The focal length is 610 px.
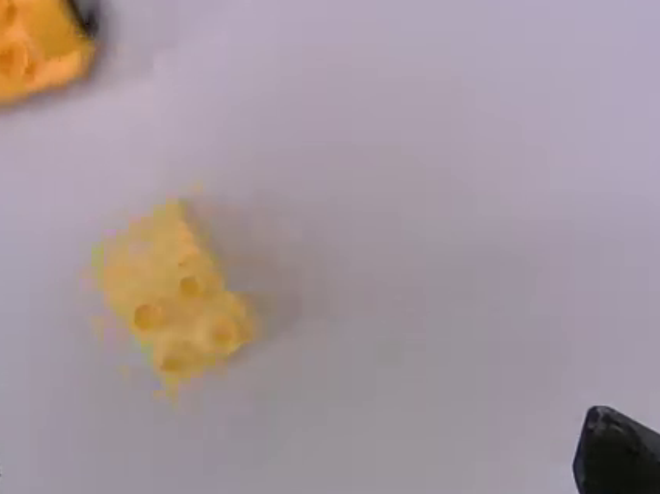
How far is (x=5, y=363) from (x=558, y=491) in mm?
189

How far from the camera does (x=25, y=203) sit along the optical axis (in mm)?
175

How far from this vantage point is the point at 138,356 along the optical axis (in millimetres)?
190

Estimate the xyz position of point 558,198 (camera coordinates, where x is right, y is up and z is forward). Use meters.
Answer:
(0.071, 0.015, 0.194)

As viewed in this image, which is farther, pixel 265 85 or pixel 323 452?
pixel 323 452

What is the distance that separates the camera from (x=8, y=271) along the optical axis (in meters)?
0.179

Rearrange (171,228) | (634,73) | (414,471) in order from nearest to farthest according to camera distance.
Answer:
(171,228) < (634,73) < (414,471)

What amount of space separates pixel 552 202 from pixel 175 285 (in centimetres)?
11.8

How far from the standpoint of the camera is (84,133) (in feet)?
0.568

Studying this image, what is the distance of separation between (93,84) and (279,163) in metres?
0.059

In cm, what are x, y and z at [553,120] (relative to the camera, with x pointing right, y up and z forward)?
(6.8, 3.9, 18.9)

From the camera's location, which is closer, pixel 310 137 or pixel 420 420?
pixel 310 137

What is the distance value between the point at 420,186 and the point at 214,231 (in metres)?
0.064

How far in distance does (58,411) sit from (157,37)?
0.398 feet

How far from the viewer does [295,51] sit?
0.175 meters

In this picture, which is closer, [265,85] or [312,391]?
[265,85]

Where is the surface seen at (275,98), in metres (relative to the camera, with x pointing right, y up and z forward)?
(-0.016, 0.044, 0.178)

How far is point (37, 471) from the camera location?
19.4 centimetres

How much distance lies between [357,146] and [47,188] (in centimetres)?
9.4

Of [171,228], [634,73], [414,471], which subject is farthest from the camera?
[414,471]

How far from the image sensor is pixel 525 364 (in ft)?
0.675

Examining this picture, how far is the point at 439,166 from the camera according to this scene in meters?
0.188

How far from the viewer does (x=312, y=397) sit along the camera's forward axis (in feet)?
0.655
